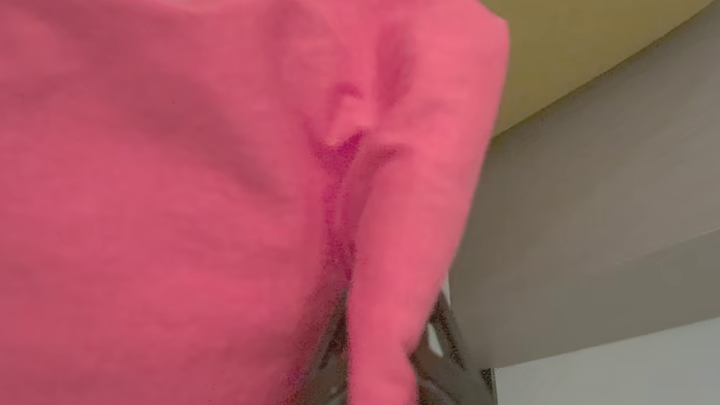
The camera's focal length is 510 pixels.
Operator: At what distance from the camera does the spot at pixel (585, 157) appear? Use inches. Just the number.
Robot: 19.2
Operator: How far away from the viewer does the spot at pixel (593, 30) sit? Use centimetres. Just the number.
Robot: 43.0
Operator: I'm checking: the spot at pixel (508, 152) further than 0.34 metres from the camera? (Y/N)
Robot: Y
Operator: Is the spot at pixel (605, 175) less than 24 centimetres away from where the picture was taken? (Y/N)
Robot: N
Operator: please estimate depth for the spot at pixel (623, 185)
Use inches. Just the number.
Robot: 18.1
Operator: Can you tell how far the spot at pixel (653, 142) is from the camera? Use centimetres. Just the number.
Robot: 44.6
